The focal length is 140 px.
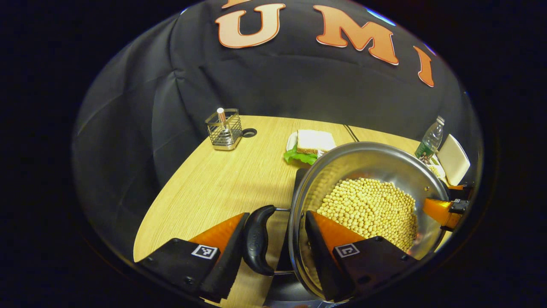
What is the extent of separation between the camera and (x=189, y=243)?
0.064 m

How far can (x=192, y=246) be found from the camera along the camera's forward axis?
0.061 meters

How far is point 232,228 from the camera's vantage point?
0.108 m

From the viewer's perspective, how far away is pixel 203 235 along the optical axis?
8.6 centimetres

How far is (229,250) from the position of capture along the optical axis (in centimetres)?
7.2

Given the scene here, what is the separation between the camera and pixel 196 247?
0.060m

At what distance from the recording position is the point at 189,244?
2.47 inches

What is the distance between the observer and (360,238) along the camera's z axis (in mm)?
73

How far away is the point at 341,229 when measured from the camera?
0.093 meters

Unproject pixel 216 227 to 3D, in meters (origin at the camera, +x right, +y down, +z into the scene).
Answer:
(-0.054, 0.079, 0.105)
